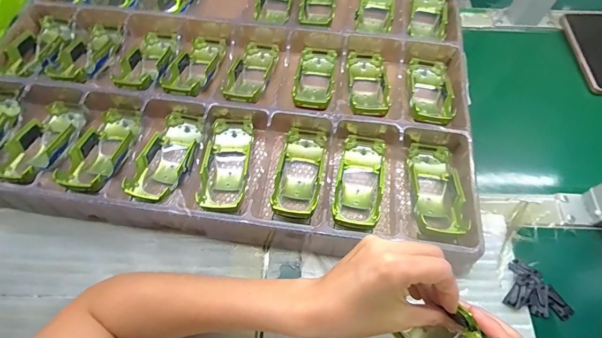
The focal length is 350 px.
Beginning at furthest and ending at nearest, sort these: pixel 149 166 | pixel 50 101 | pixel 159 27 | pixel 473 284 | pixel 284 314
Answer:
pixel 159 27 → pixel 50 101 → pixel 149 166 → pixel 473 284 → pixel 284 314

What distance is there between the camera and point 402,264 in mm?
237

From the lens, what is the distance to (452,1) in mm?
535

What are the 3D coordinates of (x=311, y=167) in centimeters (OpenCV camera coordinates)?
(1.3, -0.2, 45.0)

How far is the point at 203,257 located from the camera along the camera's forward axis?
0.397 meters

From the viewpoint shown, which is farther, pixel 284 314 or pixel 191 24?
pixel 191 24

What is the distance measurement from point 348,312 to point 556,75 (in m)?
0.637

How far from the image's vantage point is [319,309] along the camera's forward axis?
25.4cm

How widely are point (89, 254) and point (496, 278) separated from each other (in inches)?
17.84

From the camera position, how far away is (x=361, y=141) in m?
0.454

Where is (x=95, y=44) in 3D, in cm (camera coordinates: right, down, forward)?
(-31.5, -19.2, 53.5)

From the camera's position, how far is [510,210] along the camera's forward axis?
0.418 meters

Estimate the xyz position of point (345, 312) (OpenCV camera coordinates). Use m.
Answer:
(0.032, 0.102, 0.249)

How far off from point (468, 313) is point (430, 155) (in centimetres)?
23.7

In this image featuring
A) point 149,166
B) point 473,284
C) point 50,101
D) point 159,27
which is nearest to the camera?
point 473,284

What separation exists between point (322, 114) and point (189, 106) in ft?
0.588

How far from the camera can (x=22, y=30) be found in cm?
51.9

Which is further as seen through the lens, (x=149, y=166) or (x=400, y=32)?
(x=400, y=32)

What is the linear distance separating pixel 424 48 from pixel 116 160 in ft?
1.434

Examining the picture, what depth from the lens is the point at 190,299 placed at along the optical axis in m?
0.292

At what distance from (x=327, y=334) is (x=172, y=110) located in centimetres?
34.5

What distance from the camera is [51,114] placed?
0.471 m
